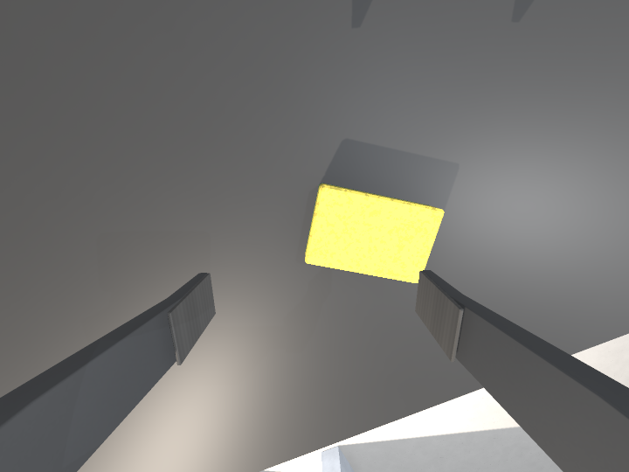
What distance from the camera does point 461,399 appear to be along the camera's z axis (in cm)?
126.1

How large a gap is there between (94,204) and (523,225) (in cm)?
41.6

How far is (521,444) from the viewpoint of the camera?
1360 millimetres

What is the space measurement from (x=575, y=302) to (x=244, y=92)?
40.3cm

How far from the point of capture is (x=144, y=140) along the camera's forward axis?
21.3cm

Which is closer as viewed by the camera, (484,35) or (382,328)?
(484,35)

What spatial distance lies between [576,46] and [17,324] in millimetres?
594

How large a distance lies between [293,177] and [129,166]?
14.8 cm

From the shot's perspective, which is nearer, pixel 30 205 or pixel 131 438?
pixel 30 205

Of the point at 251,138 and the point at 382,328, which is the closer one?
the point at 251,138

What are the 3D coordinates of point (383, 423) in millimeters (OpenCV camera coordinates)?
(89, 239, 310)

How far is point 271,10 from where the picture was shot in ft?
0.62

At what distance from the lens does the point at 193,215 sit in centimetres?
23.2

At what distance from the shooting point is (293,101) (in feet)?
0.68

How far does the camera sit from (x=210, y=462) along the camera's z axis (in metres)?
0.32

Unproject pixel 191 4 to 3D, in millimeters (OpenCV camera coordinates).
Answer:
(-95, -179, 188)

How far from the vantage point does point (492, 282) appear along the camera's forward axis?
0.26 meters

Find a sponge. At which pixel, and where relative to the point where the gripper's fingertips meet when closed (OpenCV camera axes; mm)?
(371,233), offset (50, -31, 86)
